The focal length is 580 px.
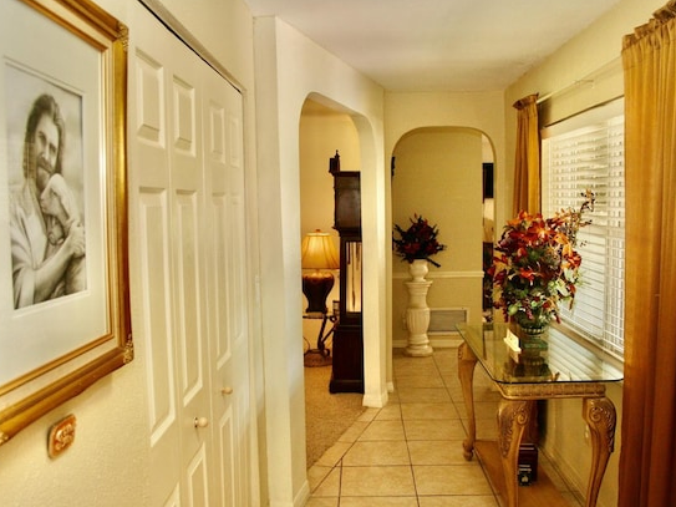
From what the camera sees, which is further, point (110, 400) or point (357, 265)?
point (357, 265)

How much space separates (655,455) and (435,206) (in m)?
4.42

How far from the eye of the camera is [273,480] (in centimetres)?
295

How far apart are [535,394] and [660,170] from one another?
3.38 feet

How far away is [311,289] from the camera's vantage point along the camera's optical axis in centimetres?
552

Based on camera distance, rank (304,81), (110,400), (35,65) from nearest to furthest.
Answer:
(35,65), (110,400), (304,81)

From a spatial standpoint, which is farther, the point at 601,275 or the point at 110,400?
the point at 601,275

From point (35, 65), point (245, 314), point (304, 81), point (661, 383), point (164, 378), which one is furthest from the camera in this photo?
point (304, 81)

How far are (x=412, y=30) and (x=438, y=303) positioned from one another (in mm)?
3799

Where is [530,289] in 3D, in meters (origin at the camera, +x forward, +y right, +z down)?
(2.75, 0.92, 0.17)

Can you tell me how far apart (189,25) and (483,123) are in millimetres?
3339

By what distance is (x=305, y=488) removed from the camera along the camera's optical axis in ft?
10.4

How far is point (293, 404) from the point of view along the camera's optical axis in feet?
9.76

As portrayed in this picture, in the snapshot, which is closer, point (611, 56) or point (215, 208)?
point (215, 208)

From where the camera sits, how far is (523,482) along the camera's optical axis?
120 inches

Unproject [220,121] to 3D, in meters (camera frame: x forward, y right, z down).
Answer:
(2.19, -0.44, -0.50)

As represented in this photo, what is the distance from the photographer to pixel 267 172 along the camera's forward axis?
2.77 meters

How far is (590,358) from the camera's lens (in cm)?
275

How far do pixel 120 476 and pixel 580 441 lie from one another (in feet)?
8.71

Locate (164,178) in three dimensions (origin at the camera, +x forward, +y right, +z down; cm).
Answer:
(161, -48, -21)

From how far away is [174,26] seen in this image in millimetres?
1710

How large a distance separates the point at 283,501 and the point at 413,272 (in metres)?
3.44

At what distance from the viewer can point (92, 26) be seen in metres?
1.10
